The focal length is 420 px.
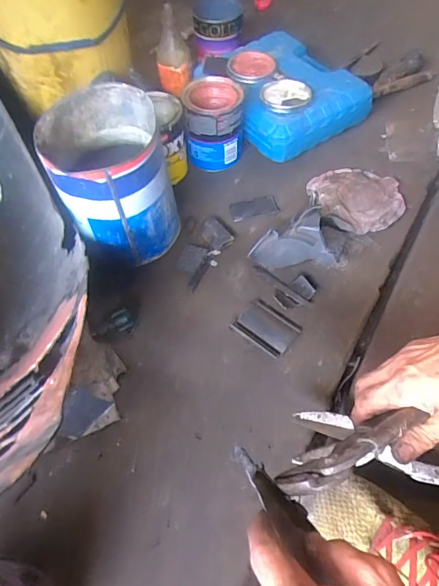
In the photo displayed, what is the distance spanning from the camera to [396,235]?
2.131ft

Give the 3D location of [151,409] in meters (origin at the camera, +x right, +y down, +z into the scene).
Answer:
(-0.086, 0.148, 0.531)

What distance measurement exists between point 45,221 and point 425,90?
0.79 metres

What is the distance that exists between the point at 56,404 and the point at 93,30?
27.09 inches

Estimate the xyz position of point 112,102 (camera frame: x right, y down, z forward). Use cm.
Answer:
(-15.0, -26.7, 58.3)

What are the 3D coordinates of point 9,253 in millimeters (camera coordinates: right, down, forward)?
(-325, -61, 646)

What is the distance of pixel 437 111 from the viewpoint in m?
0.78

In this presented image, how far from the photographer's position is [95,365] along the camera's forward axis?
54.7cm

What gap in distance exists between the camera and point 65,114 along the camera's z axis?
56.7 cm

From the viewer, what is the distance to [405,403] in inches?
12.86

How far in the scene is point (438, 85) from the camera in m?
0.85

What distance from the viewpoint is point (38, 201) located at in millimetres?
640

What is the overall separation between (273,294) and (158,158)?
24.3cm

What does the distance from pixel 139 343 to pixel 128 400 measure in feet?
0.26

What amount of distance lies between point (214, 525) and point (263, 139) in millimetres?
584

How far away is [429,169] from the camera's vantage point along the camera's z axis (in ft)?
2.39

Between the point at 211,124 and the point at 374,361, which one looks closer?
the point at 374,361

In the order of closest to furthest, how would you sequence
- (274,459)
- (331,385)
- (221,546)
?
(221,546) → (274,459) → (331,385)

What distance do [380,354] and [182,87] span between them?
0.62 m

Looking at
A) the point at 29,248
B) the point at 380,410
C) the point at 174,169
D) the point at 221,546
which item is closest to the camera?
the point at 380,410

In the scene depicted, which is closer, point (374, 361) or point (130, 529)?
point (130, 529)

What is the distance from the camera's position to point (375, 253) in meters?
0.64

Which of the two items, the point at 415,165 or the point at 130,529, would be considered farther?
the point at 415,165
